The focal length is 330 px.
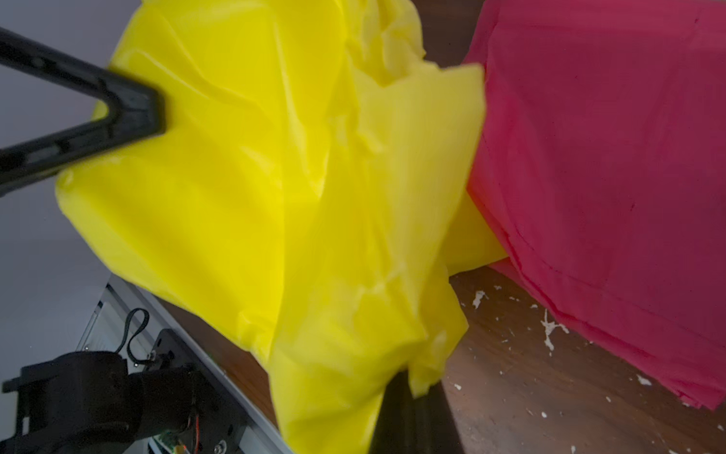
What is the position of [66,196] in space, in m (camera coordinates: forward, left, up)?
(0.135, 0.113, 0.012)

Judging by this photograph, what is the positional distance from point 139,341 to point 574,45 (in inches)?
24.59

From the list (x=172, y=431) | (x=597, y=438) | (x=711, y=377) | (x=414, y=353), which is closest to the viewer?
(x=414, y=353)

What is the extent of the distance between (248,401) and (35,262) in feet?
1.425

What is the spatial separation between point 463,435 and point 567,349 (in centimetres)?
9.9

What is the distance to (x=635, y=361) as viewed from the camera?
17.7cm

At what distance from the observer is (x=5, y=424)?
301 mm

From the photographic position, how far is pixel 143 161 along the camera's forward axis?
0.444 ft

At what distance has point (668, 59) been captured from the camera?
0.610 feet

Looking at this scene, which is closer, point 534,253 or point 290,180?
point 290,180

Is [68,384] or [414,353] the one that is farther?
[68,384]

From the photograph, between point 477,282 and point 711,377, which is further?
point 477,282

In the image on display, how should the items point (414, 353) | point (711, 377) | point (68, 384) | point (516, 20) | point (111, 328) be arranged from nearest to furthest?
point (414, 353), point (711, 377), point (516, 20), point (68, 384), point (111, 328)

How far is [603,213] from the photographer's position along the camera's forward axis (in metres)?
0.189

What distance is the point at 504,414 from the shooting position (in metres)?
0.239

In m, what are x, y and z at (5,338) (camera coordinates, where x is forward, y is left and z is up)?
(0.558, 0.542, -0.155)

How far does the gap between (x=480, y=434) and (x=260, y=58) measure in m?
0.268

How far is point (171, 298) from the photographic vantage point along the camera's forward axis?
139 mm

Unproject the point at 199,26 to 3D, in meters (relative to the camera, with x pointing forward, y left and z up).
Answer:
(0.125, 0.062, 0.071)

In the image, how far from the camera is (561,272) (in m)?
0.193

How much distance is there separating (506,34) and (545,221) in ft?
0.497

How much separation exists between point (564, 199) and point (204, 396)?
0.415m

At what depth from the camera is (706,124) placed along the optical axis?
0.562ft
